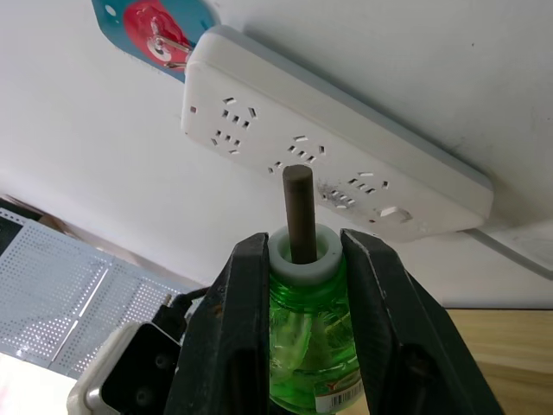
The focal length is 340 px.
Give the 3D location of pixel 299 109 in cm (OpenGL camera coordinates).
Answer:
(1.1, 4.9, -16.2)

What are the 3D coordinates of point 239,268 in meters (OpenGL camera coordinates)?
(-0.008, -0.013, -0.076)

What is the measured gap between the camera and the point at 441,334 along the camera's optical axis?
0.206 ft

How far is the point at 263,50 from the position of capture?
0.16 metres

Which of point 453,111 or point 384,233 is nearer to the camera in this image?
point 453,111

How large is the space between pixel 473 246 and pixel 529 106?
15.9 centimetres

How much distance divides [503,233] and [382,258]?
0.22 m

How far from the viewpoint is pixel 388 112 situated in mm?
184

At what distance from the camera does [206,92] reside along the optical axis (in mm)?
173

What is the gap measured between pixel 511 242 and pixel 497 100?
0.14 meters

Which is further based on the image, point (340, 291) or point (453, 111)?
point (453, 111)

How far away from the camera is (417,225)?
0.716 ft

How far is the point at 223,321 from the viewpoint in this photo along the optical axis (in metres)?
0.06

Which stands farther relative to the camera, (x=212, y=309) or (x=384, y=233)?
(x=384, y=233)

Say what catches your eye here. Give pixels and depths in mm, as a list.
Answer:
- dark wick (298, 212): 85 mm

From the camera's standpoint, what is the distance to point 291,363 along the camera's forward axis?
0.322 ft

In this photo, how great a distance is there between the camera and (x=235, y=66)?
15.7 cm

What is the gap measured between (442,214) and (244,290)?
163mm
